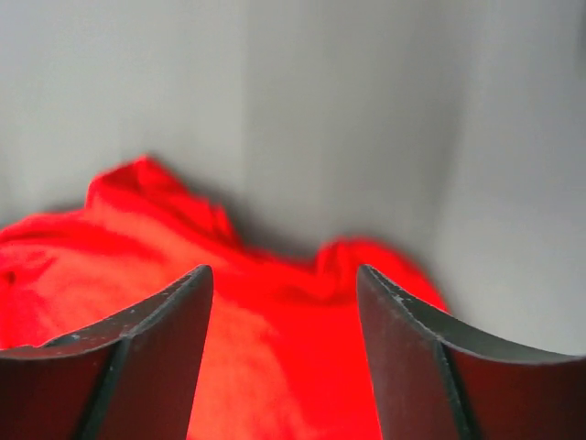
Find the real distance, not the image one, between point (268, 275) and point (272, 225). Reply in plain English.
About 1.3 in, straight-line.
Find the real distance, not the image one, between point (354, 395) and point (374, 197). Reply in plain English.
About 5.1 in, straight-line.
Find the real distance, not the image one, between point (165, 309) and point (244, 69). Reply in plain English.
About 6.5 in, straight-line.
